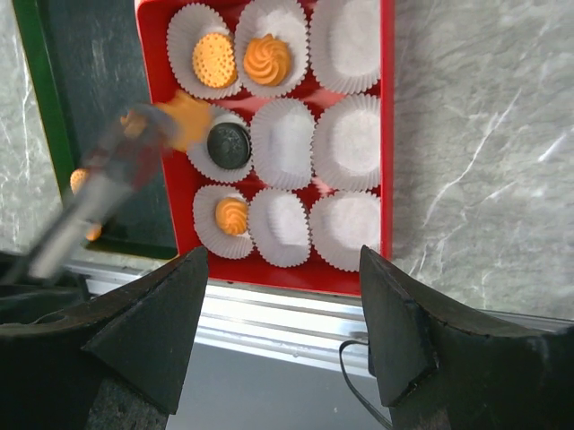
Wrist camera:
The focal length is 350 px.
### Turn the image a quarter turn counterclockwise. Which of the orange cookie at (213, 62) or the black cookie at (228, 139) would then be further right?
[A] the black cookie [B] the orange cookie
[A]

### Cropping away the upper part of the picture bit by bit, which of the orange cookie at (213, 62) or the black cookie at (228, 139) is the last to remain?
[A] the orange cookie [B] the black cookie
[B]

